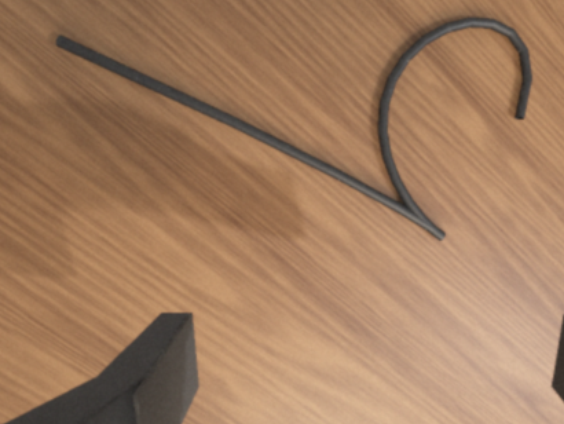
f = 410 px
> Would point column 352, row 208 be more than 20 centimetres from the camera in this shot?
nope
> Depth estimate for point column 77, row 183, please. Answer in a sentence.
It's roughly 12.1 centimetres from the lens.
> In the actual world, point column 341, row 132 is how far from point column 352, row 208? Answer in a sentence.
My estimate is 2.4 centimetres.
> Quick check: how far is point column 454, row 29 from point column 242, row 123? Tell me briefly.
~7.7 centimetres
